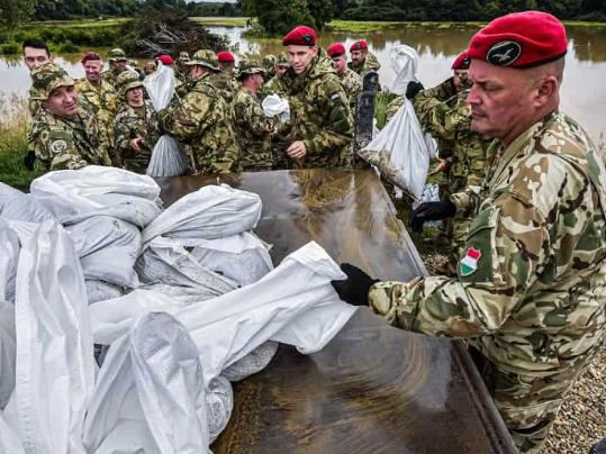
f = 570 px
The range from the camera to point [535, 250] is 132cm.
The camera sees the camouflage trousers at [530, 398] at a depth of 169cm.
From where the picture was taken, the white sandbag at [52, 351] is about 118cm away.
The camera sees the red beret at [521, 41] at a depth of 132cm.
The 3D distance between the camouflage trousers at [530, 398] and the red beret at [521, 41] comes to 103cm.
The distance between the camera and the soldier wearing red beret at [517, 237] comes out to 132cm.
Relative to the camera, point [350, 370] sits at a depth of 153cm.
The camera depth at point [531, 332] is 159cm.
